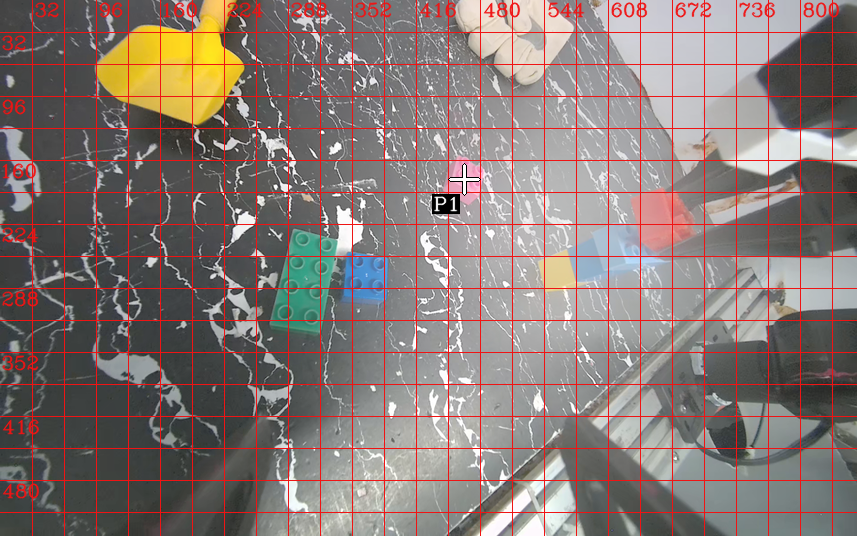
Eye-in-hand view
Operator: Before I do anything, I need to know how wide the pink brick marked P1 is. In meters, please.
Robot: Around 0.035 m across.
